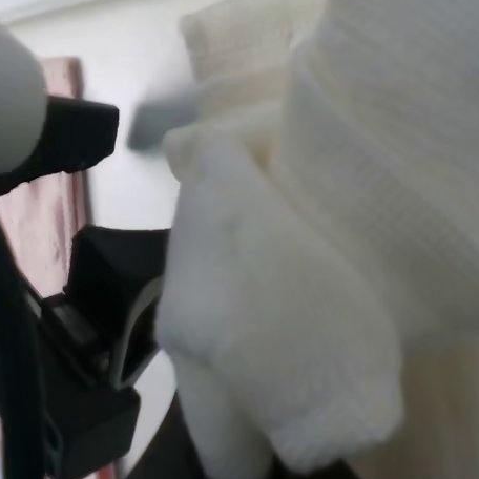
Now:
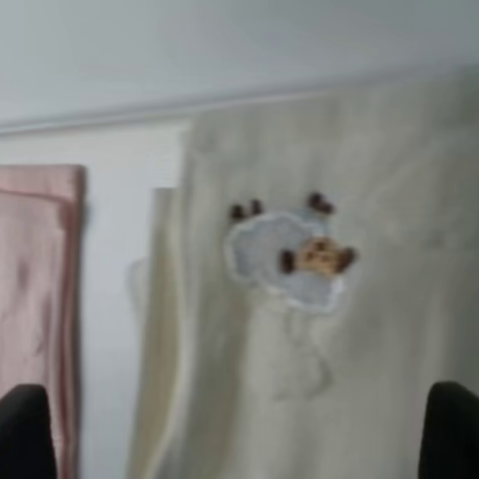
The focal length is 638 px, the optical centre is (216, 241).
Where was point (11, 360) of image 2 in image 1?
[30, 270]
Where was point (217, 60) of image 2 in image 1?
out of view
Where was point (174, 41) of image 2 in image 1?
out of view
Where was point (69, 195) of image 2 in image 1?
[67, 92]
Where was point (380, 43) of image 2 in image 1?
out of view
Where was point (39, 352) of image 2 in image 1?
[54, 261]
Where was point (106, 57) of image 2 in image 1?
out of view
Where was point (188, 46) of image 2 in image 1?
out of view
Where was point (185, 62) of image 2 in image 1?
out of view
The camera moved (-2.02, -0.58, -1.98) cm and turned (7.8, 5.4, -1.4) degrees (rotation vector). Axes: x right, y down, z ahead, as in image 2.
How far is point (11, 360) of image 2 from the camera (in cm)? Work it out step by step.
Same point in image 1: (30, 270)
Lens distortion: small
With the camera's turn undone = (30, 270) rotated by (-7.8, -5.4, 1.4) degrees = (-43, 355)
Parallax in x = -43 − 11 = -54 px
Pixels from centre = -43 − 216 = -259 px
Depth = (focal length × move right − pixels from centre × move ahead) / parallax = (638 × (-2.02) − (-259) × (-1.98)) / (-54) = (-1288.76 − 512.82) / (-54) = -1801.58 / (-54) = 33.4 cm
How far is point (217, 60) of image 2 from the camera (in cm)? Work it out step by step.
Same point in image 1: out of view, so can't triangulate
Depth by eye ≈ 23.6 cm
